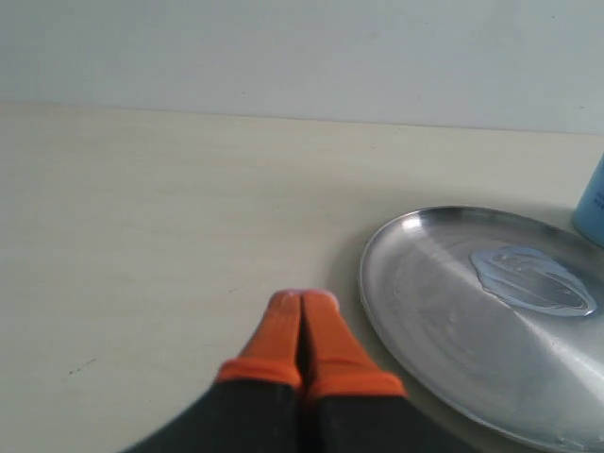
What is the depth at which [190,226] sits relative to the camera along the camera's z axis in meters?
0.440

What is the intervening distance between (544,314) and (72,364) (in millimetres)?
356

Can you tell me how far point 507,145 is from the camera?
661mm

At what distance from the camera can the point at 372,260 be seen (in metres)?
0.410

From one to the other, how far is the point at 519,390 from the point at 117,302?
0.295m

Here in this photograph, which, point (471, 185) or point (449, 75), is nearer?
point (471, 185)

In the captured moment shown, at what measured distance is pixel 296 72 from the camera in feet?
2.079

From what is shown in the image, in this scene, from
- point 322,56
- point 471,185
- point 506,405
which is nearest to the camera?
point 506,405

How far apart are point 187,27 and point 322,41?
17.3 centimetres

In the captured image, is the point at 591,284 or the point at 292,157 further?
the point at 292,157

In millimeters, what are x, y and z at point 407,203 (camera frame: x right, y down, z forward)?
(117, -2, 509)

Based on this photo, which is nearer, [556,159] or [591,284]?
[591,284]

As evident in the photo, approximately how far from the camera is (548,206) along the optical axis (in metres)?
0.531

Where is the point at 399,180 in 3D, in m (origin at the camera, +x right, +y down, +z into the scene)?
(0.118, -0.029, 0.552)

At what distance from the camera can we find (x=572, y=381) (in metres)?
0.331

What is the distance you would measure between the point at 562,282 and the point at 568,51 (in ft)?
1.252

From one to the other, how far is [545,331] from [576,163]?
353 millimetres

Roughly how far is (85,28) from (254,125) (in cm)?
23.9

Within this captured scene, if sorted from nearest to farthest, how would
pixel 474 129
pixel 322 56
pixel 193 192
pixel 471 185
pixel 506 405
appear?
pixel 506 405 < pixel 193 192 < pixel 471 185 < pixel 322 56 < pixel 474 129

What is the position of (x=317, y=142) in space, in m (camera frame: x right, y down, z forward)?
(0.023, -0.085, 0.620)

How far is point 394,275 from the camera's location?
1.324 ft

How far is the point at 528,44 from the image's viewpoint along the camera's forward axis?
0.633 metres

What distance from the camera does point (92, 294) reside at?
1.178 ft
